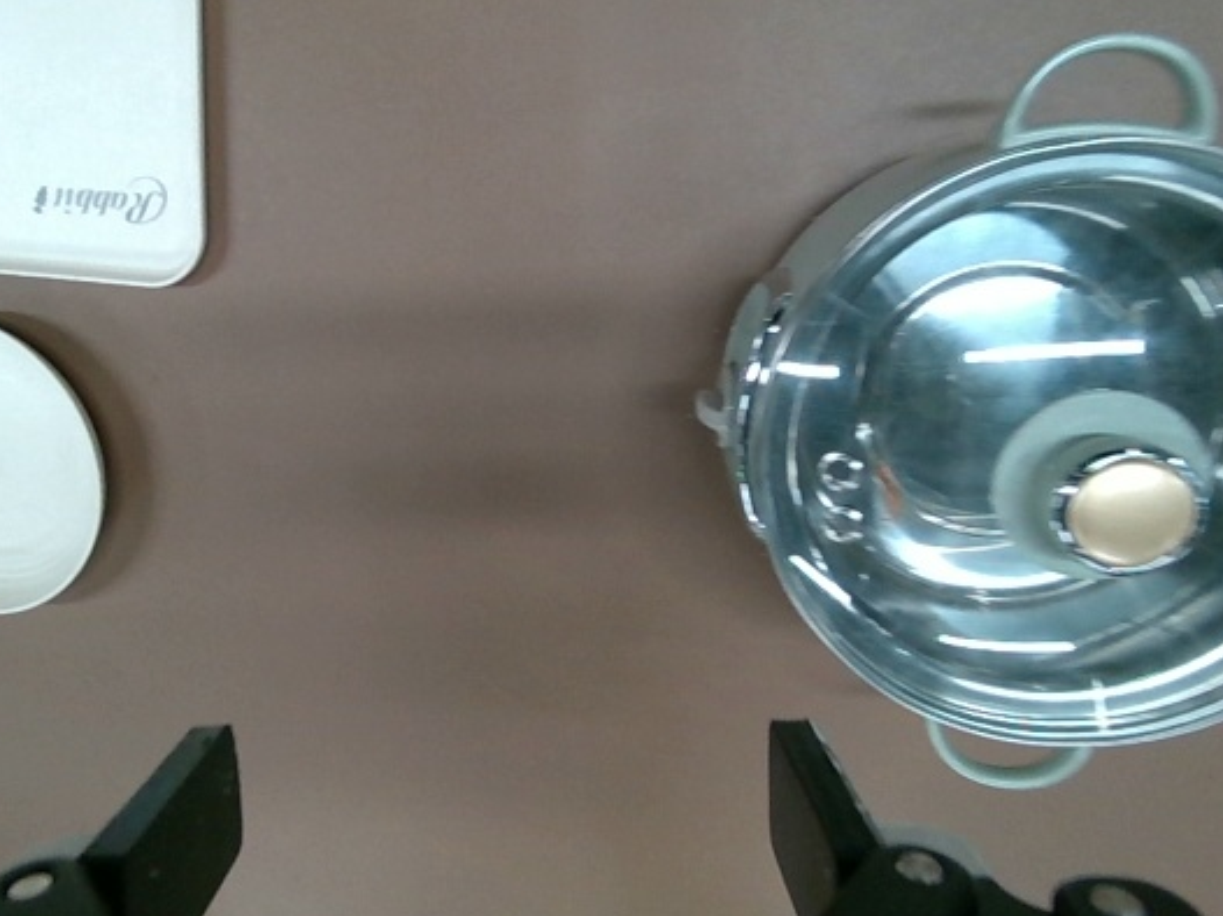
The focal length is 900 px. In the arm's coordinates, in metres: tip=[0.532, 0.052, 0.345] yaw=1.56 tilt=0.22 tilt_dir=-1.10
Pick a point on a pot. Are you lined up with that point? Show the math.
Pot: pixel (1047, 503)
Going straight down, the gripper lands at: (660, 381)
Offset right in the picture ≈ 0.146 m
Offset up in the picture ≈ -0.006 m
Picture right, in the arm's axes = (cos(yaw), sin(yaw)) = (cos(1.56), sin(1.56)) = (0.011, 1.000)
Picture up, in the arm's axes = (-sin(yaw), cos(yaw)) = (-1.000, 0.011)
Move = offset right * picture right + offset up * picture up = 0.146 * (0.011, 1.000) + (-0.006) * (-1.000, 0.011) = (0.008, 0.146) m
Goal = tip + move = (0.532, 0.052) + (0.008, 0.146) = (0.540, 0.198) m
Distance to move = sqrt(0.008^2 + 0.146^2) = 0.146 m
Lined up (within 0.02 m)? 0.146 >= 0.02, so no
